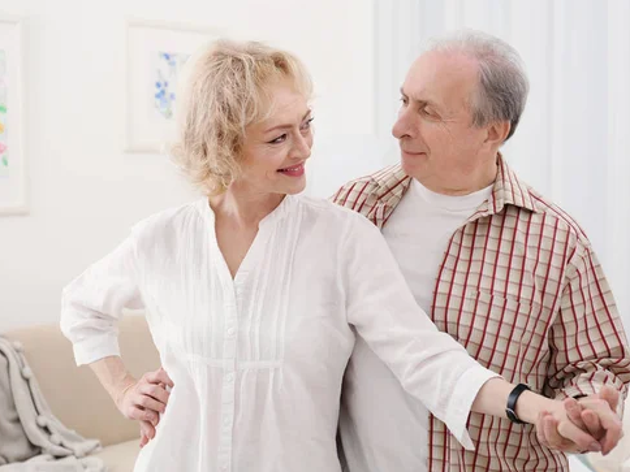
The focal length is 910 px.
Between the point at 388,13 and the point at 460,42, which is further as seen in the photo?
the point at 388,13

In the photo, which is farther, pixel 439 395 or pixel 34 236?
pixel 34 236

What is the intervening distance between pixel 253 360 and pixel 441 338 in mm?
313

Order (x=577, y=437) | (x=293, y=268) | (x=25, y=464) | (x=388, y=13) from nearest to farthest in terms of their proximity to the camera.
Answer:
(x=577, y=437), (x=293, y=268), (x=25, y=464), (x=388, y=13)

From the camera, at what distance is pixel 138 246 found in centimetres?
166

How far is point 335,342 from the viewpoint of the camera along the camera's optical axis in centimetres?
153

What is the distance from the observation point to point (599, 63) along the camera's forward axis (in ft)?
12.8

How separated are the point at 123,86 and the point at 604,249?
232 centimetres

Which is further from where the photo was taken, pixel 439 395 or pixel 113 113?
pixel 113 113

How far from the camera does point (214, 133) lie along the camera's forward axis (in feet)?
4.98

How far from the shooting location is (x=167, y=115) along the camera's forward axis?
175 inches

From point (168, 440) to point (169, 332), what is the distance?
185 millimetres

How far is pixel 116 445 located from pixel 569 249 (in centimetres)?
258

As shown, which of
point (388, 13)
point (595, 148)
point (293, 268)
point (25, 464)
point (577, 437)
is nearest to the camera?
point (577, 437)

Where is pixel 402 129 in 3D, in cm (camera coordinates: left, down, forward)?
(-17, -21, 178)

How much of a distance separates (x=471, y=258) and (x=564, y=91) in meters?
2.49

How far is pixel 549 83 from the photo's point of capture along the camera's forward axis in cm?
402

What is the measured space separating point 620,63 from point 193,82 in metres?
2.76

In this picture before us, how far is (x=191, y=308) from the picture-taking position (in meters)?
1.56

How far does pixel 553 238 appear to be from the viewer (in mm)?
1691

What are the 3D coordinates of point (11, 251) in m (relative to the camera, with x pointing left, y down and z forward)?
(1.32, 0.07, 3.97)

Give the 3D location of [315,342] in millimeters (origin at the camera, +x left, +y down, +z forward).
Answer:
(-1, 176, 1501)

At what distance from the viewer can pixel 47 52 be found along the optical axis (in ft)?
13.2
